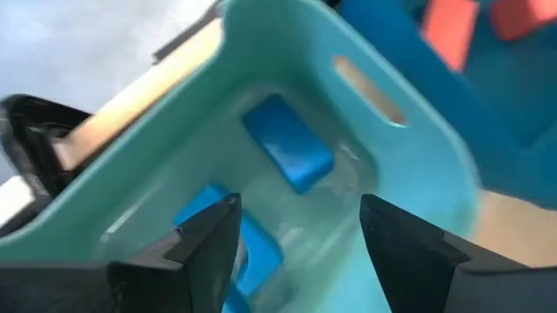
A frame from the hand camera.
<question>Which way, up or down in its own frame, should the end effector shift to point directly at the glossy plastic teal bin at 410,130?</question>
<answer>Up</answer>
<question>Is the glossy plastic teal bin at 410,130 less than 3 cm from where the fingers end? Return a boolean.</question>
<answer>False</answer>
